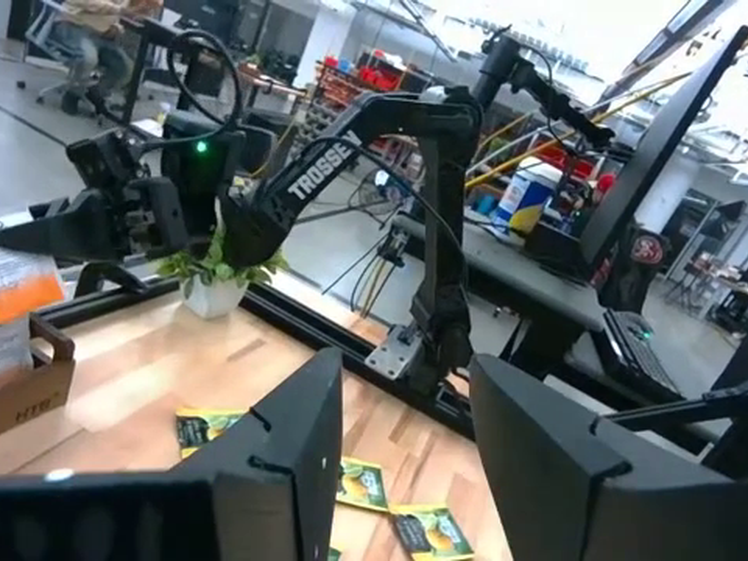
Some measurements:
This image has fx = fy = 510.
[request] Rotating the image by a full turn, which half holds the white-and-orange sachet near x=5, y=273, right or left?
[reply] left
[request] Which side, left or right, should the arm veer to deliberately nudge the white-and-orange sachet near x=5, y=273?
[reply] left
